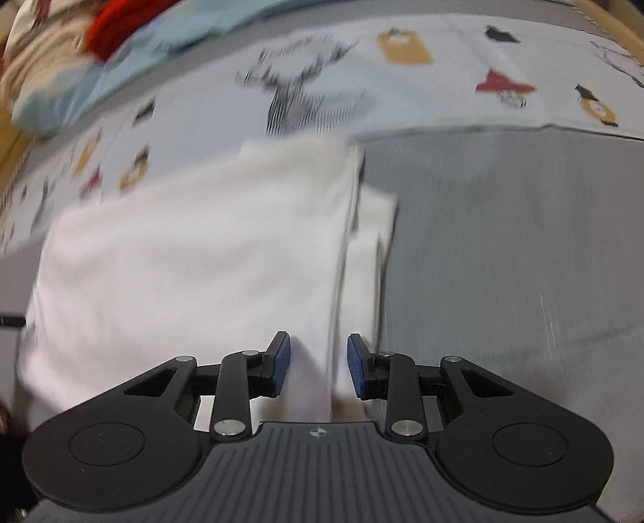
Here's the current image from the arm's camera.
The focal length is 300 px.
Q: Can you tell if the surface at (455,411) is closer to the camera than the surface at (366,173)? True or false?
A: true
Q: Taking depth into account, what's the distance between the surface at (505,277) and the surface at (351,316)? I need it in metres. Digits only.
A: 0.106
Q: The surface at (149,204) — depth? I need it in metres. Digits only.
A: 0.287
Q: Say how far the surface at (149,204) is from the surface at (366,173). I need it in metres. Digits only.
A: 0.230
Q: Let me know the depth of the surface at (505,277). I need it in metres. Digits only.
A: 0.170
